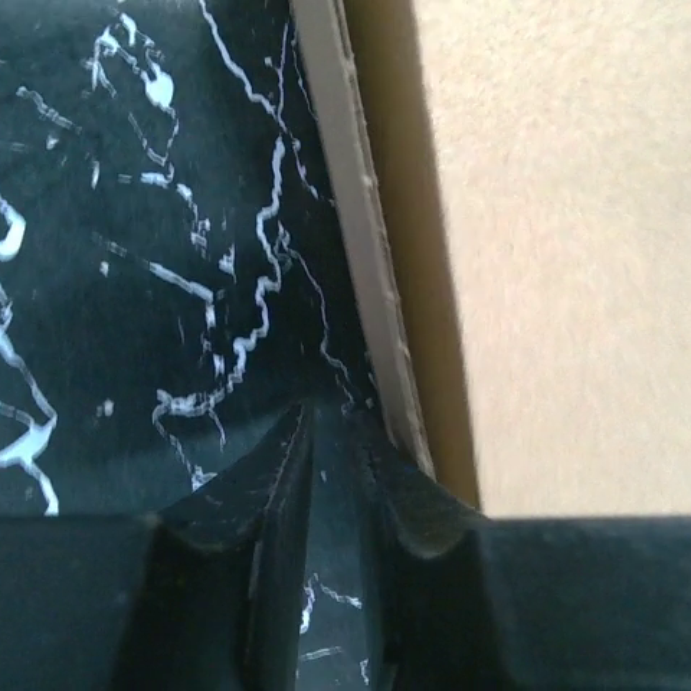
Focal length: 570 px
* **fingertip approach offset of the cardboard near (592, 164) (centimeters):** 6
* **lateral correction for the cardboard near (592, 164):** right
